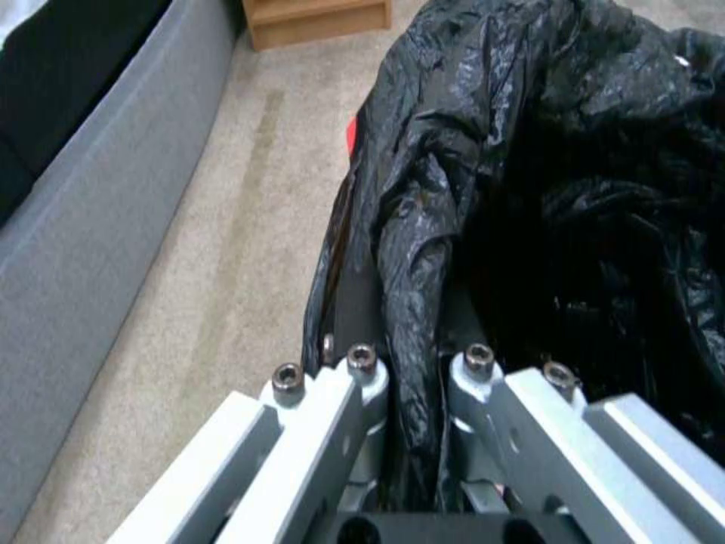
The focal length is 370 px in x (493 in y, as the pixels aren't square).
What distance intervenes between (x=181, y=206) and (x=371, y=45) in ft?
1.922

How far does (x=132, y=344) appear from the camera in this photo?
22.32 inches

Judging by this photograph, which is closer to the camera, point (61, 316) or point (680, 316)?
point (680, 316)

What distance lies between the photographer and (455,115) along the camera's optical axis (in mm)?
123

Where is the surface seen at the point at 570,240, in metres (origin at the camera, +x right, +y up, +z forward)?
(0.106, 0.013, 0.189)

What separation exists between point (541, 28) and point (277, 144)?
28.54 inches

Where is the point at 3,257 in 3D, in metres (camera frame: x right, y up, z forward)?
(-0.416, 0.014, 0.423)

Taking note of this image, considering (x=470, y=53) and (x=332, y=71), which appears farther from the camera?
(x=332, y=71)

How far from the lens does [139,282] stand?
61.4 centimetres

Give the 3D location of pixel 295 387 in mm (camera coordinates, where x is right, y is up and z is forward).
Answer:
(-17, -21, 91)

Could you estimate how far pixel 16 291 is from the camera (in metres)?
0.429

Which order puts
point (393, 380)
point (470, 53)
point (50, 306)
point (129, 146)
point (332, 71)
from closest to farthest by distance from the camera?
point (393, 380)
point (470, 53)
point (50, 306)
point (129, 146)
point (332, 71)

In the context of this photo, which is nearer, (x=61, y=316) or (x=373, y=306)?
(x=373, y=306)

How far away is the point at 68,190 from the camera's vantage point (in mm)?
497

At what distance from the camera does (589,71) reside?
0.152 metres

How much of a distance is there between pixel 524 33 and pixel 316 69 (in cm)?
91.2

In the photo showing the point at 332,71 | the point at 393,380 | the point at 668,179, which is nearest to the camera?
the point at 393,380

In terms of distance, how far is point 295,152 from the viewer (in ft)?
2.558

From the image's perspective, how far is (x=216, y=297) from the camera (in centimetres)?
59.6

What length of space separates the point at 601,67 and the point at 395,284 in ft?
0.395

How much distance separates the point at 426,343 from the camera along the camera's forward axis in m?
0.100

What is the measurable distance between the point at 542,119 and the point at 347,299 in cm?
10.2

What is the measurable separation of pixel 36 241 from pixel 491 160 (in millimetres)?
554
